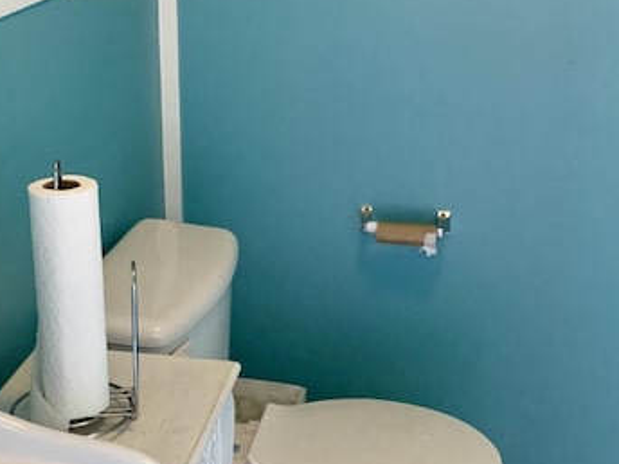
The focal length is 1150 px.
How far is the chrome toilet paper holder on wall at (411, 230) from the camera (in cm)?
225.8
